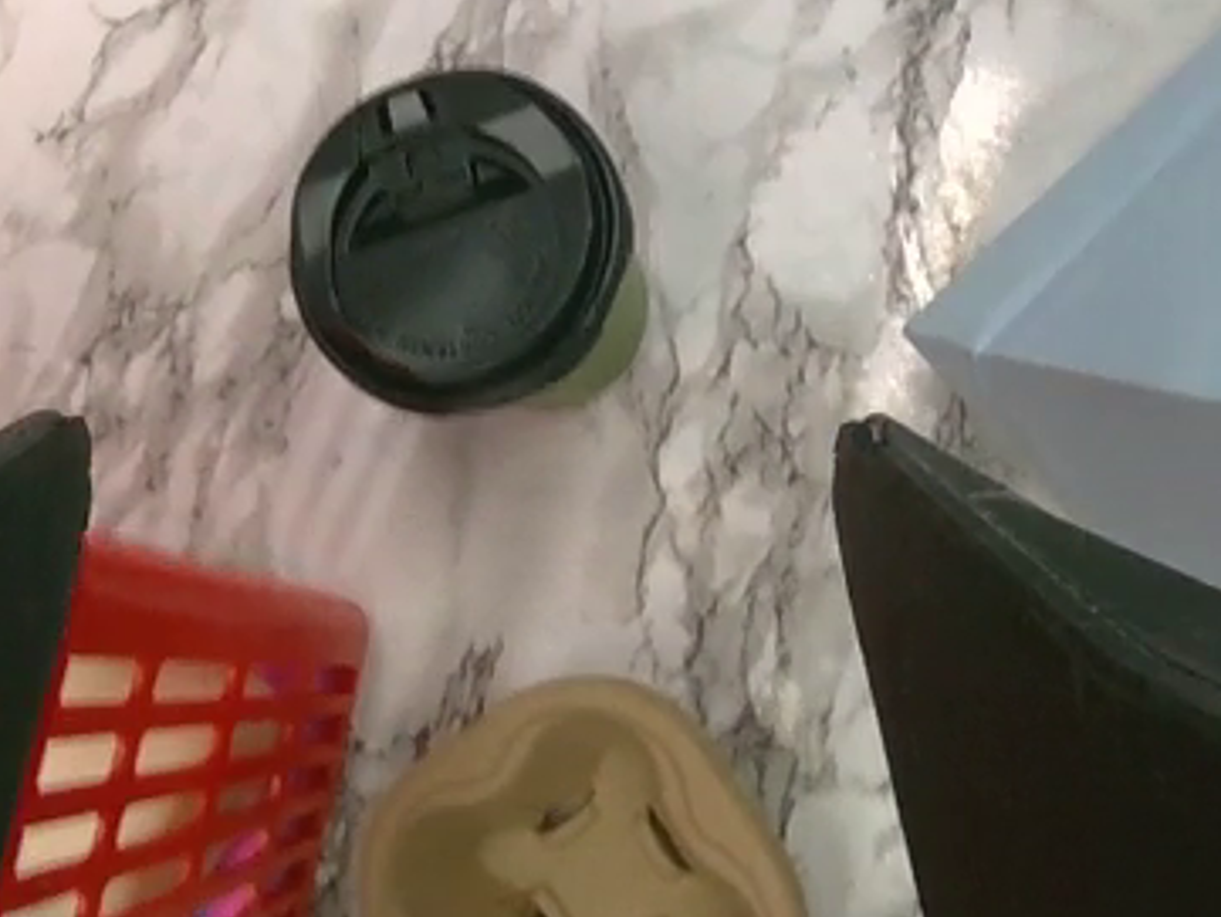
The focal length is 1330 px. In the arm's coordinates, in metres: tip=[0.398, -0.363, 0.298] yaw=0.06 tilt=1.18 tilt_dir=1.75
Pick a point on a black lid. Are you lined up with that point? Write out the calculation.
Black lid: at (461, 218)
Where the gripper would land if lowered vertically: (753, 582)
Gap right in the picture ≈ -0.053 m
Gap up in the picture ≈ 0.083 m
Picture right, in the arm's axes = (cos(yaw), sin(yaw)) = (cos(0.06), sin(0.06)) = (0.998, 0.060)
Picture up, in the arm's axes = (-sin(yaw), cos(yaw)) = (-0.060, 0.998)
Move = gap right · picture right + gap up · picture up = -0.053 · (0.998, 0.060) + 0.083 · (-0.060, 0.998) = (-0.058, 0.080) m
New position = tip + move = (0.398, -0.363) + (-0.058, 0.080) = (0.340, -0.283) m
Length of the move = √((-0.058)² + 0.080²) = 0.099 m
Lined up (within 0.02 m)? 0.099 ≥ 0.02, so no
